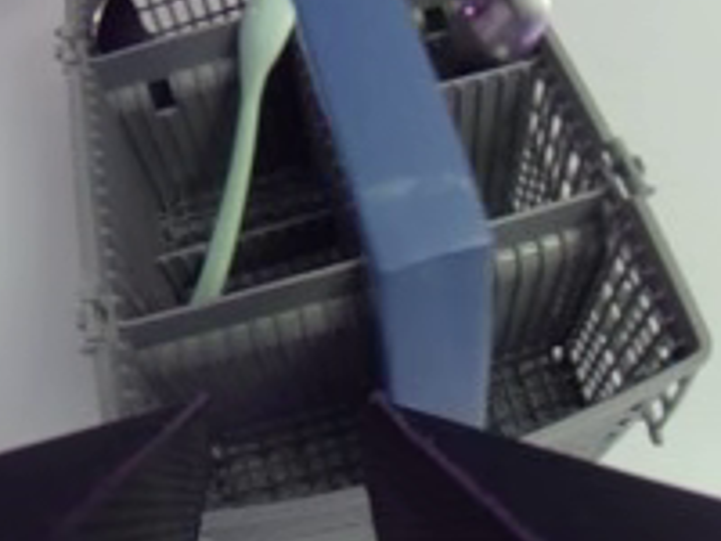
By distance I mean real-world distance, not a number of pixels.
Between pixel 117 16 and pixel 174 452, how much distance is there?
22.9 centimetres

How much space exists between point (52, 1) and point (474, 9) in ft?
0.951

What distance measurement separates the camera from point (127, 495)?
72 mm

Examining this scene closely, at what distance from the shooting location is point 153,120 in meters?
0.282

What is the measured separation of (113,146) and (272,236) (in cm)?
7.0

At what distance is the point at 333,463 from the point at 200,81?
0.473 feet

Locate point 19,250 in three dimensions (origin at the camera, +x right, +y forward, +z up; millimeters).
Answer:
(-157, 356, 8)

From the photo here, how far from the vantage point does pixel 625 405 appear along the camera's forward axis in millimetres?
216

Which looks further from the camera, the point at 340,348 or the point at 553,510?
the point at 340,348

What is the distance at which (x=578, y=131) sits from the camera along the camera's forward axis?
0.239 metres

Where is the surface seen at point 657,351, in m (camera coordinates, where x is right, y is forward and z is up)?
(0.085, 0.222, -0.024)

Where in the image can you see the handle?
[333,30]

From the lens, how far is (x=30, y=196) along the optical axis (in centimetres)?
36.9

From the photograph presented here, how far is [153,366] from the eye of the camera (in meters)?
0.232

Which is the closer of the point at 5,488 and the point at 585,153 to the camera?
the point at 5,488

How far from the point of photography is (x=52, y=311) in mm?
340

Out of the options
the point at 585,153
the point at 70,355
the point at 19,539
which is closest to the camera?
the point at 19,539

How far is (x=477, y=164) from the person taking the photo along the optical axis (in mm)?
271
